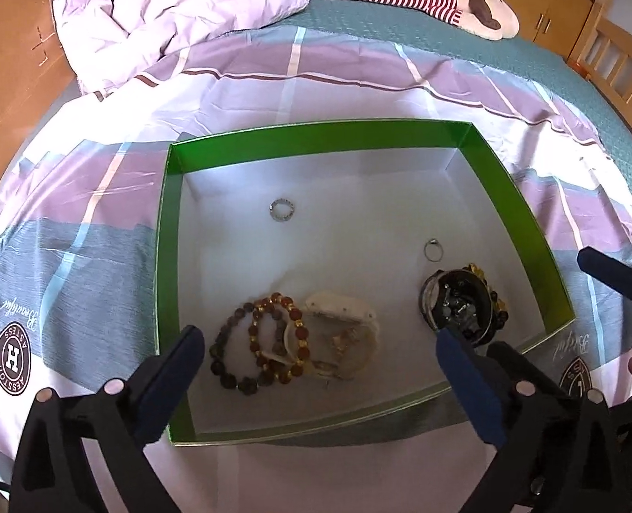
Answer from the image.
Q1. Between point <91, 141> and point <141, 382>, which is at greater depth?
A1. point <91, 141>

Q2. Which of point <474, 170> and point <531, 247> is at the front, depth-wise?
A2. point <531, 247>

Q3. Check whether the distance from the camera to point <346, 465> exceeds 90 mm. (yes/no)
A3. Yes

